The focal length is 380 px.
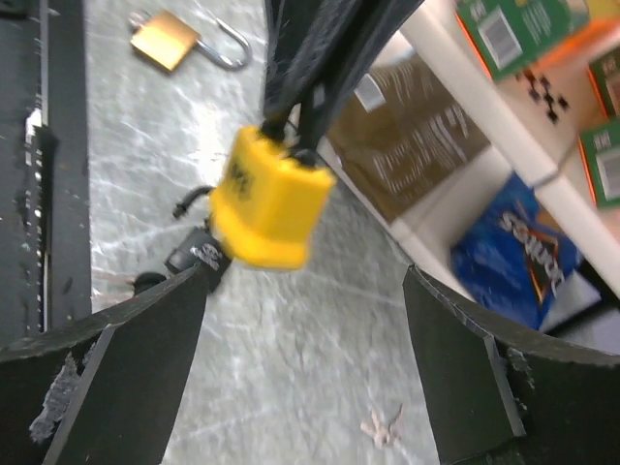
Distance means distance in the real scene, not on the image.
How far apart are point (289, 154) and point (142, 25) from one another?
16.85 inches

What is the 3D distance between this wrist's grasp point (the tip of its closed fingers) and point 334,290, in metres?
0.315

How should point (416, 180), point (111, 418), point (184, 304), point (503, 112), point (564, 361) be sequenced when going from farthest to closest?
point (416, 180)
point (503, 112)
point (184, 304)
point (111, 418)
point (564, 361)

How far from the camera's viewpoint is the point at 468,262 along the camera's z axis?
1.592ft

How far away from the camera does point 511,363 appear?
67mm

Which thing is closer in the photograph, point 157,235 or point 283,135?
point 283,135

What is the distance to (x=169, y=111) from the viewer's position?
0.434m

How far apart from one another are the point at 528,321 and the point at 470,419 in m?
0.473

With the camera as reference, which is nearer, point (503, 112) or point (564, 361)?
point (564, 361)

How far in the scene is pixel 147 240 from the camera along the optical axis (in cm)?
39.1

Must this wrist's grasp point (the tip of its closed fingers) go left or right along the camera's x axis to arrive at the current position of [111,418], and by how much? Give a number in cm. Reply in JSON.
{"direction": "left", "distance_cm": 4.1}

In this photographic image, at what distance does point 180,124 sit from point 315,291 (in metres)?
0.247

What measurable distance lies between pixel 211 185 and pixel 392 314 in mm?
270

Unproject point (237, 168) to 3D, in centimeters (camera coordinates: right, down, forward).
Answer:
(-2.8, -2.2, 13.6)

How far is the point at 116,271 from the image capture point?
14.71 inches

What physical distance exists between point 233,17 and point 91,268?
1.179 feet

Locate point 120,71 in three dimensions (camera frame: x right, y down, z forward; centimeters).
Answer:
(-22.1, -17.9, 42.4)

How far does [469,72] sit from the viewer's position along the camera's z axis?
0.298m

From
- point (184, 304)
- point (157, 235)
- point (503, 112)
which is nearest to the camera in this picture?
point (184, 304)

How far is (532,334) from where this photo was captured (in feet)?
0.274

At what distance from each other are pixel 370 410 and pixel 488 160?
398mm

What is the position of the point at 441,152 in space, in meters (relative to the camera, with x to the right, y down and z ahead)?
(0.171, -0.107, 0.524)

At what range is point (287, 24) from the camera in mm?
122

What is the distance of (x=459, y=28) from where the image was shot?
0.306 metres

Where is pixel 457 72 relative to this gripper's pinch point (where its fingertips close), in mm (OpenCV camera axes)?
(117, -144, 152)

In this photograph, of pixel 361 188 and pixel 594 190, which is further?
pixel 361 188

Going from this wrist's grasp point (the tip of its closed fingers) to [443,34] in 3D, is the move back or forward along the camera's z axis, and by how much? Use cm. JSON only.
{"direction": "forward", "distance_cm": 14.6}
